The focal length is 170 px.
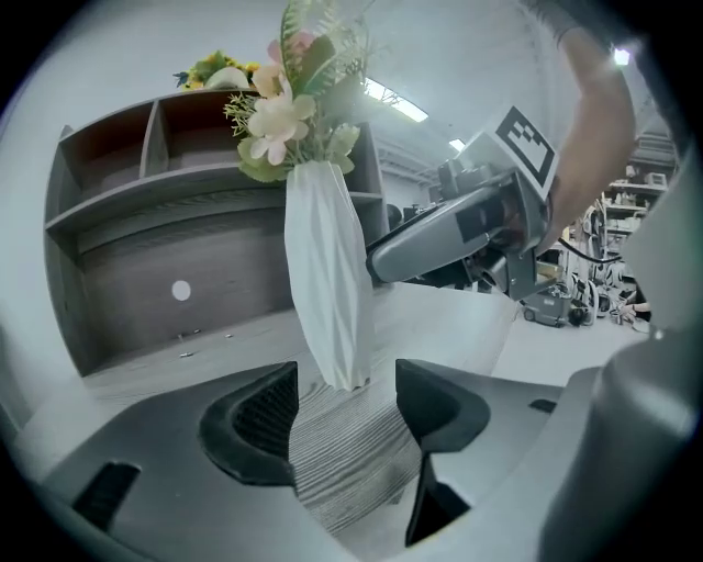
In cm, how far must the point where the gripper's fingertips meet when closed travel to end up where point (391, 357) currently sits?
11.4

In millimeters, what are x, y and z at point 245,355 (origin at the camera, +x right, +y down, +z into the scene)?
(-173, 124, 234)

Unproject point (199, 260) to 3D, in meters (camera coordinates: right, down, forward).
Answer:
(-0.355, -0.047, 0.310)

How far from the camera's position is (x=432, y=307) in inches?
13.22

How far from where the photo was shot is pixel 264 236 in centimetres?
39.8

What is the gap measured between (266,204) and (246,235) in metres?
0.093

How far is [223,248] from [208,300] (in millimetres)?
131

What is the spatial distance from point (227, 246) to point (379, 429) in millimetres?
452

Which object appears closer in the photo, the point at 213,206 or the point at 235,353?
the point at 235,353

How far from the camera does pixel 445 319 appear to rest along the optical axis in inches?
10.91

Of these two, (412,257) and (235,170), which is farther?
(235,170)

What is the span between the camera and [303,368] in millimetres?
199

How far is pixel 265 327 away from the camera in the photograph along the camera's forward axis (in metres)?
0.333

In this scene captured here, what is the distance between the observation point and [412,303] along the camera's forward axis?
0.377 metres

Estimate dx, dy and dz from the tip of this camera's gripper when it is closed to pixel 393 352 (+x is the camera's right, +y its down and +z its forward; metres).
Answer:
(0.052, 0.046, 0.102)

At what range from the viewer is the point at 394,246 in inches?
3.71

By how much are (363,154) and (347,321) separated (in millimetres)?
567

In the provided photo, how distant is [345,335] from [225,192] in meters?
0.424

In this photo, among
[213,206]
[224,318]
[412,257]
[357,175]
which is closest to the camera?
[412,257]

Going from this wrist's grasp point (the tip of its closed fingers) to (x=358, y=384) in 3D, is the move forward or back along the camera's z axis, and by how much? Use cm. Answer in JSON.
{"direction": "forward", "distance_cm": 4.7}

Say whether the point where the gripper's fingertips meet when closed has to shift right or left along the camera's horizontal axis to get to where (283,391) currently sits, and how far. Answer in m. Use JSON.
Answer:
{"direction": "left", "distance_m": 0.041}

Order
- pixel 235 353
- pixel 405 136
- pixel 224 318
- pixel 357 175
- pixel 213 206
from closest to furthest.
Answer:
1. pixel 235 353
2. pixel 213 206
3. pixel 224 318
4. pixel 357 175
5. pixel 405 136

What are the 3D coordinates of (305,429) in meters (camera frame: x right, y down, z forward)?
(-0.038, 0.129, 0.112)

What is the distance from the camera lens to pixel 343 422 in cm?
11.9

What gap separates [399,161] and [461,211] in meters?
4.290

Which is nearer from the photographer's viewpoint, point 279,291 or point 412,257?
point 412,257

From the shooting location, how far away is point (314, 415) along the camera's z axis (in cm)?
12.7
